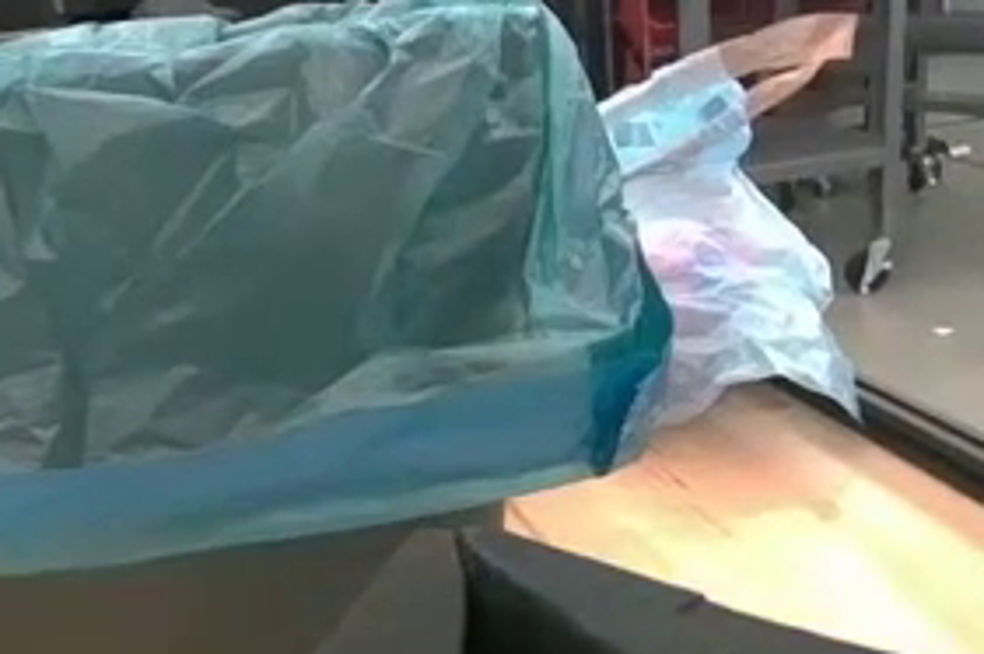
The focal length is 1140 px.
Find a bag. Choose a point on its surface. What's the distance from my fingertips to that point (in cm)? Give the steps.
Where the fingertips would meet: pixel (453, 569), depth ≈ 10.9 cm
Bag: pixel (141, 288), depth ≈ 22.6 cm
Ahead = object depth − fingertip depth = 22.6 − 10.9 = 11.7 cm
Right of the fingertips ≈ -5.1 cm
Down from the fingertips ≈ -3.6 cm
Straight-line distance = √(ahead² + right² + down²) = √(11.7² + (-5.1)² + (-3.6)²) = 13.3 cm
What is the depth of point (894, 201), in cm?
335.5
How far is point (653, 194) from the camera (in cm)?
62.9
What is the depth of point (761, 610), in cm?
43.4
